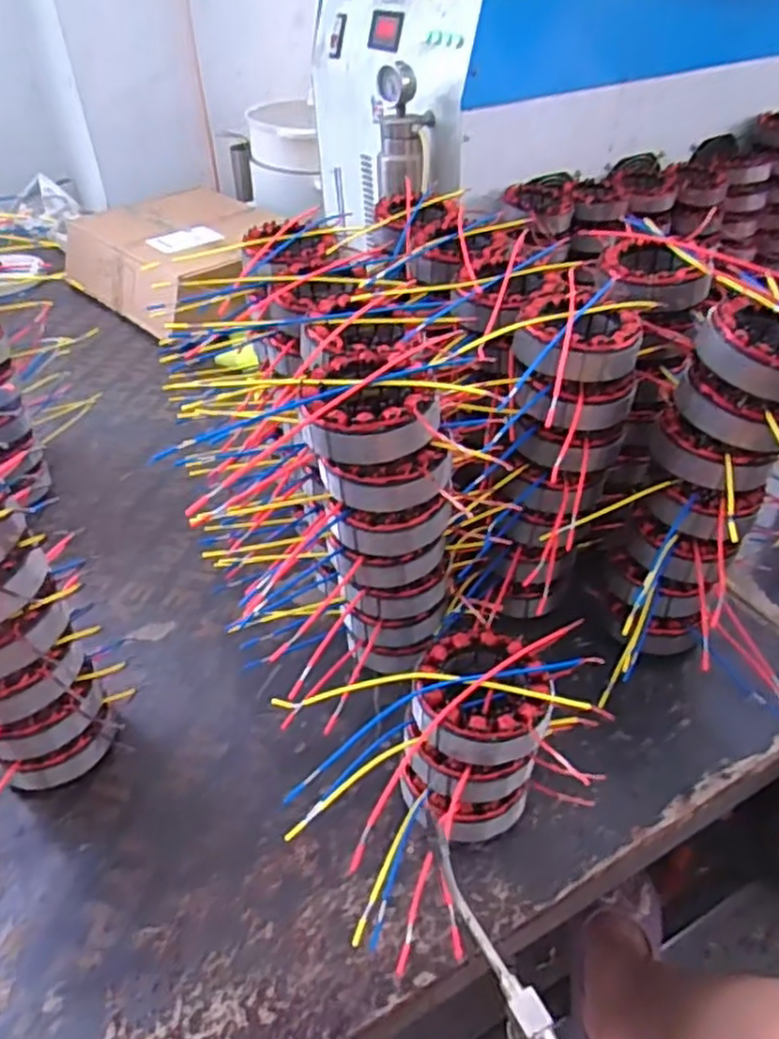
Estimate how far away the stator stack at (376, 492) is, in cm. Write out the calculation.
Edges: (352, 352), (417, 665)
Actual size ≈ 23.3 cm
Apparent size = √((417 - 352)² + (665 - 352)²) = 320 px
Focal length ≈ 730 px
Depth = focal length × actual size / apparent size = 730 × 23.3 / 320 = 53.2 cm
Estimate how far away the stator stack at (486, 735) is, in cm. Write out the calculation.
Edges: (514, 638), (453, 843)
Actual size ≈ 14.4 cm
Apparent size = √((514 - 453)² + (843 - 638)²) = 214 px
Depth = focal length × actual size / apparent size = 730 × 14.4 / 214 = 49.1 cm
